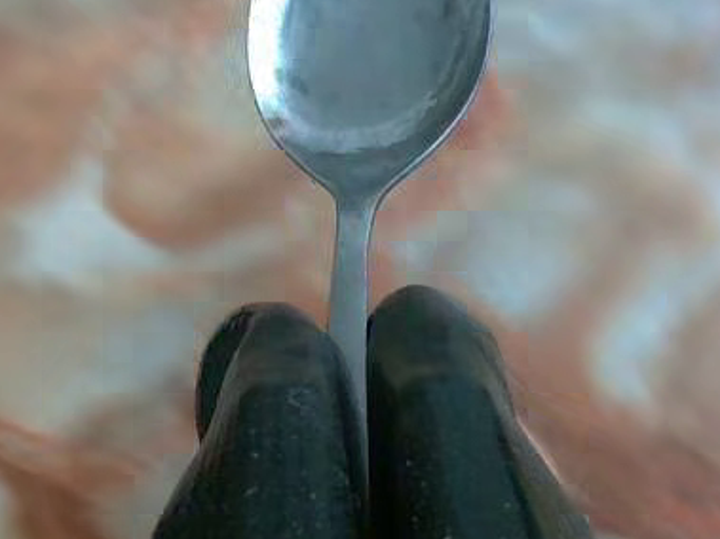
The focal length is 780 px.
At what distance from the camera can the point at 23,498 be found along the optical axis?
0.424 ft

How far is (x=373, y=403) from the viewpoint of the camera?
0.255ft

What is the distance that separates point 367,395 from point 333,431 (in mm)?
15

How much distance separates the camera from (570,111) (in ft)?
0.644

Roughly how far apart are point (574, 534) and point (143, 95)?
0.183 m

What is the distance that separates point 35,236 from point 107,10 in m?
0.105

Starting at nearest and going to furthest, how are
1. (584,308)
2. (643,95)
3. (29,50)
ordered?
(584,308)
(643,95)
(29,50)

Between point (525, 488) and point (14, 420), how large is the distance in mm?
112

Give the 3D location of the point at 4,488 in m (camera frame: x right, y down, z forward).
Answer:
(-0.064, 0.040, 0.130)

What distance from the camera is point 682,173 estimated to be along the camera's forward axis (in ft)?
0.589

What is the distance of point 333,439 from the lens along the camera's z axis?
0.067m

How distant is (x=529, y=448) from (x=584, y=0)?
0.637 ft

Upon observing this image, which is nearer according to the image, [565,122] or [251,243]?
[251,243]

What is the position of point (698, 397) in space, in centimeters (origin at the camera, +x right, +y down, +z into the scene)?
(5.9, 2.3, 13.9)

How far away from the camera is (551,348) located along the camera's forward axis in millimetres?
147

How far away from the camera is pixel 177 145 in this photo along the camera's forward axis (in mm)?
196

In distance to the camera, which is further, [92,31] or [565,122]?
[92,31]

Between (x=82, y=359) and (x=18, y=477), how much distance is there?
0.089 ft

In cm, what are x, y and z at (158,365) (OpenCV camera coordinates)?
(-4.0, 1.9, 14.8)

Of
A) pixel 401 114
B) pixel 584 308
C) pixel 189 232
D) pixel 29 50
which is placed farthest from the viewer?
pixel 29 50

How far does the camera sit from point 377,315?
0.317 ft

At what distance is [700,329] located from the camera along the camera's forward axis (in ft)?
0.489

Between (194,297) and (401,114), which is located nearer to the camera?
(401,114)
